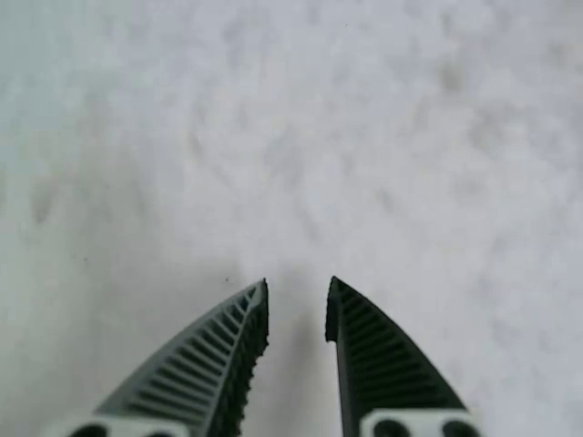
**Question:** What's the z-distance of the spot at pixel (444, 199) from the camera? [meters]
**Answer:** It's roughly 0.123m from the lens.

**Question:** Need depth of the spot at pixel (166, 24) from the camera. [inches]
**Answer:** Roughly 5.8in.

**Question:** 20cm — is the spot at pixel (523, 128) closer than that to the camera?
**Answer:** yes

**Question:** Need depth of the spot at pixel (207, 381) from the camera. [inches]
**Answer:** 3.5in.

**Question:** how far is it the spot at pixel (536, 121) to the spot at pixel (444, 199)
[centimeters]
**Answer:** approx 3.4cm

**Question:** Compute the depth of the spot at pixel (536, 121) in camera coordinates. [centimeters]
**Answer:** That's 12.1cm.

